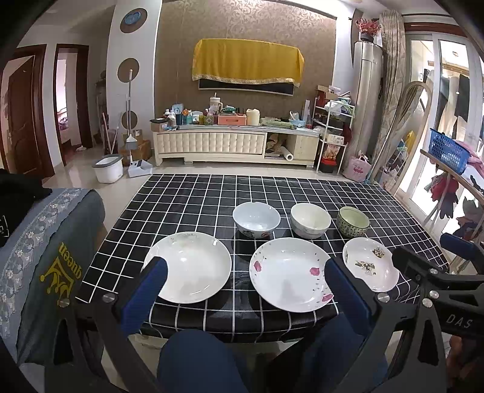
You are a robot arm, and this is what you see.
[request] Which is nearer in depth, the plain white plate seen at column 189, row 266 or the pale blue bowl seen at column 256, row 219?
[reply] The plain white plate is the nearer one.
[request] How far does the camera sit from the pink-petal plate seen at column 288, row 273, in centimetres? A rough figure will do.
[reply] It's about 36cm away.
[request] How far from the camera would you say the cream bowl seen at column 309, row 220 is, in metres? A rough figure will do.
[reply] It's roughly 0.50m from the lens.
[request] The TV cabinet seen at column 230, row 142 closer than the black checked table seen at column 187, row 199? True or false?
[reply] False
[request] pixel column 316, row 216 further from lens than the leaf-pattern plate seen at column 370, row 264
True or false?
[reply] True
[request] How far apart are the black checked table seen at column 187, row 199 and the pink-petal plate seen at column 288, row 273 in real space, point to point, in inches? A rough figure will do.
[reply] Approximately 15in.
